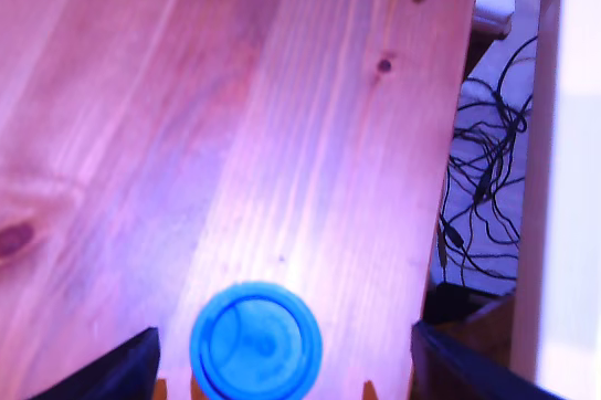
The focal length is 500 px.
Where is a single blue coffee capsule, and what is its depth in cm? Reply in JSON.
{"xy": [256, 347], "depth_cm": 13.6}
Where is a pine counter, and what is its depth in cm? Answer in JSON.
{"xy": [128, 126], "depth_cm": 19.9}
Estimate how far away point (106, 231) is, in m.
0.184
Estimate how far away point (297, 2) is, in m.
0.225
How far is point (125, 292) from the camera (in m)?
0.177
